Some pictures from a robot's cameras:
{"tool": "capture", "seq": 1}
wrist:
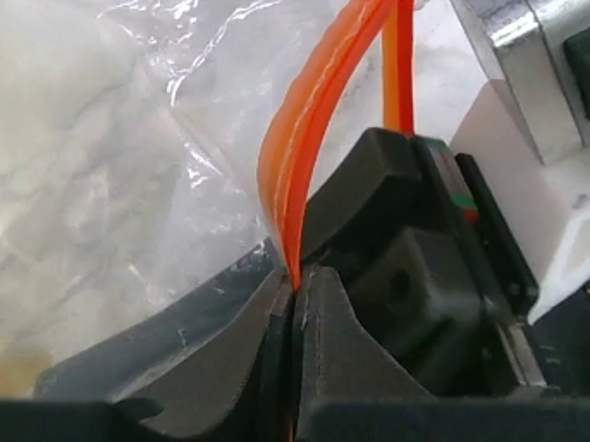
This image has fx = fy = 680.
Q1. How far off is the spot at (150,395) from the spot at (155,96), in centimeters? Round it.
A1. About 25 cm

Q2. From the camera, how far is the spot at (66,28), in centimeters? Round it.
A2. About 30 cm

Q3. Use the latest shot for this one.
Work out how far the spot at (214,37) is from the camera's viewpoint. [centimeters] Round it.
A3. About 32 cm

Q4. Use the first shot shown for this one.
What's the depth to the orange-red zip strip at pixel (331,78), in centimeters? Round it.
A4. About 14 cm

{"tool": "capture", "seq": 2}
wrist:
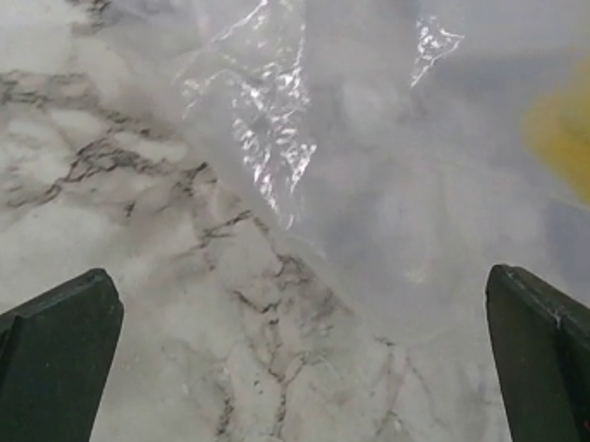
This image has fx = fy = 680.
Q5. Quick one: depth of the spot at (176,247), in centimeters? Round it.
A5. About 26 cm

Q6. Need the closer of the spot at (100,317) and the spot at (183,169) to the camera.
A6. The spot at (100,317)

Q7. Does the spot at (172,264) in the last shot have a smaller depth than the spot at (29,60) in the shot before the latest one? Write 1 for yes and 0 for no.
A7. 1

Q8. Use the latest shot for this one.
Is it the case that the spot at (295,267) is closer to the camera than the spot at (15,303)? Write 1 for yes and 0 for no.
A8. 0

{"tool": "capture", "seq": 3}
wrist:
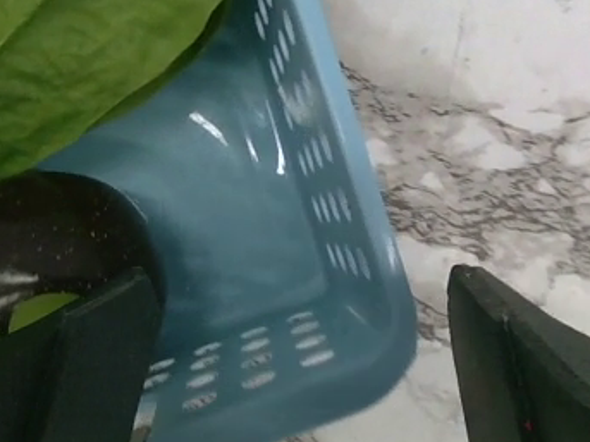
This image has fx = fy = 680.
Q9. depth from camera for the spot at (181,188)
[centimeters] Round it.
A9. About 23 cm

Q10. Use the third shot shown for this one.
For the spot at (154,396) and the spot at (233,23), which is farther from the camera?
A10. The spot at (233,23)

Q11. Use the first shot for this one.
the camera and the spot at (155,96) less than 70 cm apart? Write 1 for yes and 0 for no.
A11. 1

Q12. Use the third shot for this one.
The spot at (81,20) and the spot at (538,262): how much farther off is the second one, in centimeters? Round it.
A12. About 8 cm

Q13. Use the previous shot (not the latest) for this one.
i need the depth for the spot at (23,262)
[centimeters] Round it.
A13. About 20 cm

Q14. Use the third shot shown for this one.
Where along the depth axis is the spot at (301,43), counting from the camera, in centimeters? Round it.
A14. About 15 cm

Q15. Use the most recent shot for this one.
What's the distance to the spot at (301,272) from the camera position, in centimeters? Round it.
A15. About 23 cm

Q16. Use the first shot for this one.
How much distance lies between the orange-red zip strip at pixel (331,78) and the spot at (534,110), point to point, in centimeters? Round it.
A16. About 4 cm

